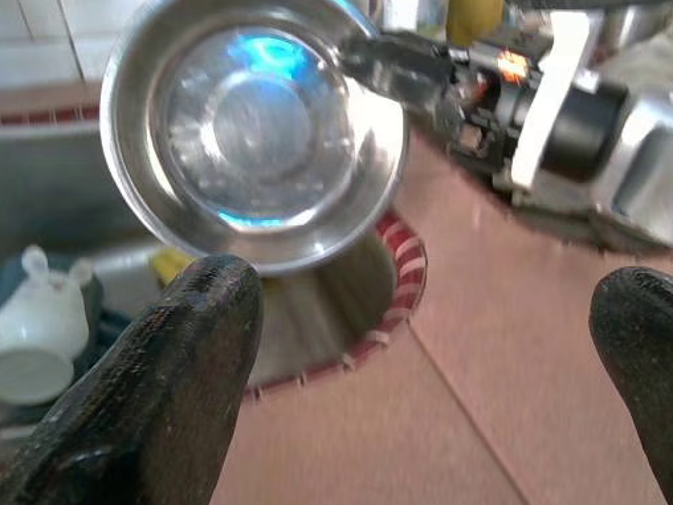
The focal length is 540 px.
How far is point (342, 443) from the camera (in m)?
0.209
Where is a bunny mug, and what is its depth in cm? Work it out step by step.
Position in the image: (32, 342)
Edges: (13, 403), (60, 257)
Size in pixels = √((60 - 13)² + (403 - 257)²) = 153 px
Real size ≈ 11.2 cm
Depth = focal length × real size / size in pixels = 540 × 11.2 / 153 = 39.5 cm
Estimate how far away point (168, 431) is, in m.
0.063
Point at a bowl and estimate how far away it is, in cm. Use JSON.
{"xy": [249, 153], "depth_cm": 28.8}
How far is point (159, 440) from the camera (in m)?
0.061
